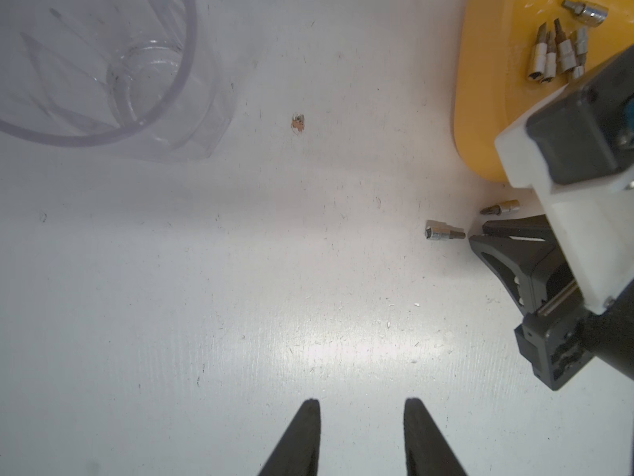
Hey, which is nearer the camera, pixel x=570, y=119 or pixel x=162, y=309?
Pixel x=570, y=119.

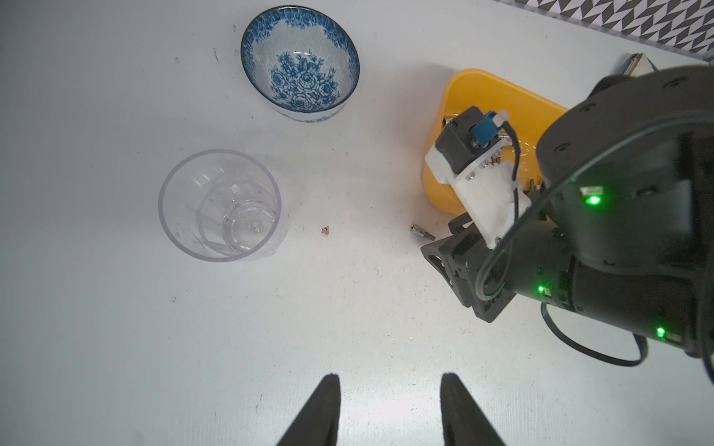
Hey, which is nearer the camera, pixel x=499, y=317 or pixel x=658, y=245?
Pixel x=658, y=245.

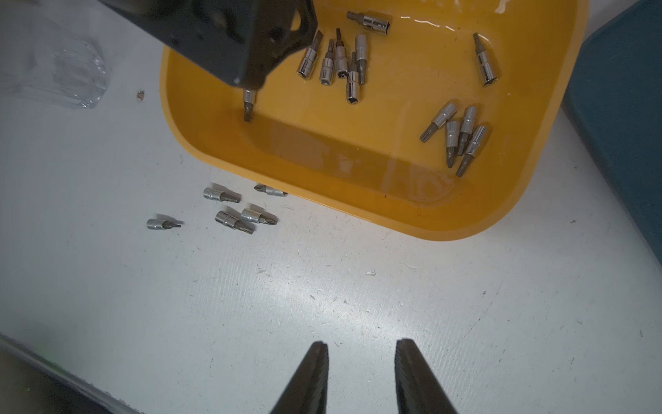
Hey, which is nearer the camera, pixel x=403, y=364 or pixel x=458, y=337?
Pixel x=403, y=364.

